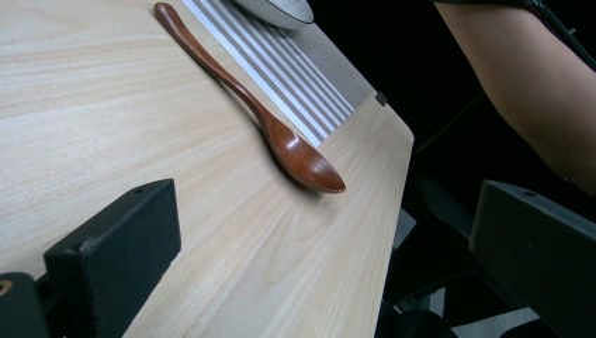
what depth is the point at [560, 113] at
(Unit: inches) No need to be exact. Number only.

11

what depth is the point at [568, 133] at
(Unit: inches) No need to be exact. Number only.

11

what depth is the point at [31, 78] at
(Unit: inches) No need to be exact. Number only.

5

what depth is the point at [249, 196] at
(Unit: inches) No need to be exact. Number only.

7

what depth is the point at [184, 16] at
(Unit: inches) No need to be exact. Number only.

10

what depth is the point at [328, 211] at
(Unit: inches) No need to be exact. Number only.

8

